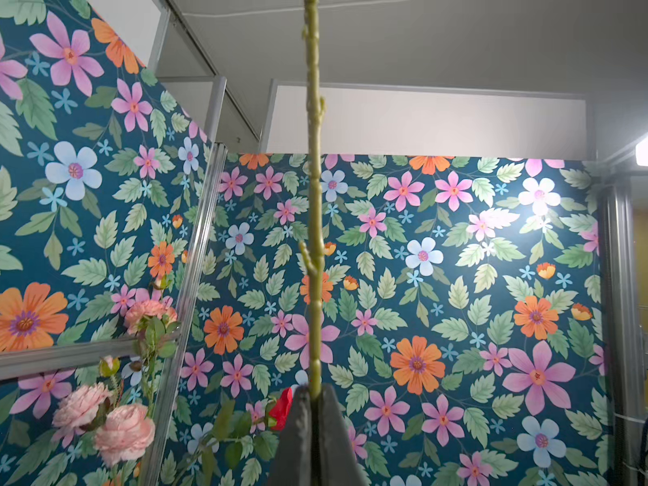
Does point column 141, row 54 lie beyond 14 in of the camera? yes
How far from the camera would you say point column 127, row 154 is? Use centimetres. roughly 55.0 cm
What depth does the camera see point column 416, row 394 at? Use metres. roughly 0.630 m
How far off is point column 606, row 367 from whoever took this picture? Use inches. roughly 23.0 in
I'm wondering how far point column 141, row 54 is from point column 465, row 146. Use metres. roughly 0.921 m
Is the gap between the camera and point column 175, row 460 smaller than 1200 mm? yes
